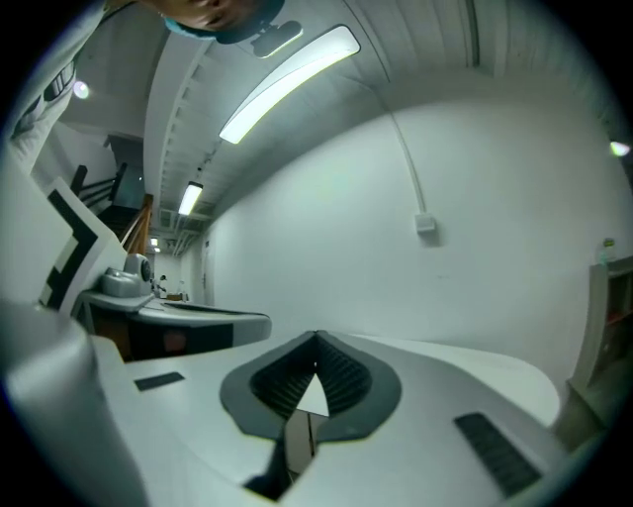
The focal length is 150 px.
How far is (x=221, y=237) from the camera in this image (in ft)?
7.41

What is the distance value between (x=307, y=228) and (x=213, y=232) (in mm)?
2448

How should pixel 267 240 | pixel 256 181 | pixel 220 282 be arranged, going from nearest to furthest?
pixel 267 240 → pixel 256 181 → pixel 220 282

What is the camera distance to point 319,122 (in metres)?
1.13

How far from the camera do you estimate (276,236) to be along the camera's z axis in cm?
134.0

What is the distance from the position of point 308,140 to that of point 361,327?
1587 mm

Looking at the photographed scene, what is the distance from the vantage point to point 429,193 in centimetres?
63.6

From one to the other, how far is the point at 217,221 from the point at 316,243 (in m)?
2.41

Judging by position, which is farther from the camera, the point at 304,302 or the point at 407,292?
the point at 304,302

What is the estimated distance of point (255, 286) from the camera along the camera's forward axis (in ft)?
4.95

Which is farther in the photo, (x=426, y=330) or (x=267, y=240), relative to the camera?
(x=267, y=240)

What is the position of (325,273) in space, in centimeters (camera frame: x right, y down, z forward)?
(6.1, 11.7, 99.4)

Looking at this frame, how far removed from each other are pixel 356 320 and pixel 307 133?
1.66 metres

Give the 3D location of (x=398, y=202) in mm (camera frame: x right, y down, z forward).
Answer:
(445, -295, 738)

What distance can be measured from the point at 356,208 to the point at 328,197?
24.0cm

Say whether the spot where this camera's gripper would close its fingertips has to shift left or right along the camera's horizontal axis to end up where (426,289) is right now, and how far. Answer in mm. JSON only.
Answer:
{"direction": "right", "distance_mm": 546}

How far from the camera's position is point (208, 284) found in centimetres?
261.3

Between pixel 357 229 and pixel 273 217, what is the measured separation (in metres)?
0.86

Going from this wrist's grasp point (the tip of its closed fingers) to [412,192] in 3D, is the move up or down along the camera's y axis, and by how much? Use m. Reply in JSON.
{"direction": "up", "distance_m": 0.395}

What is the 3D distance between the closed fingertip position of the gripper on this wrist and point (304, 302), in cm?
103.4

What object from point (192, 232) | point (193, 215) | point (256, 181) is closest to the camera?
point (256, 181)

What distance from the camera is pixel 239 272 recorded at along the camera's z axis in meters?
1.74

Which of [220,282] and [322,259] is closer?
[322,259]

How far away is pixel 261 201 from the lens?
1.55 meters

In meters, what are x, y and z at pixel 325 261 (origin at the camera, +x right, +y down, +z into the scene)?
(0.061, 0.038, 1.000)

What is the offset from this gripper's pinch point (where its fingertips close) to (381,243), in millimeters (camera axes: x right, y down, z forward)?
(362, -126, 680)

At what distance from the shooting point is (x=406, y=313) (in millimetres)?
678
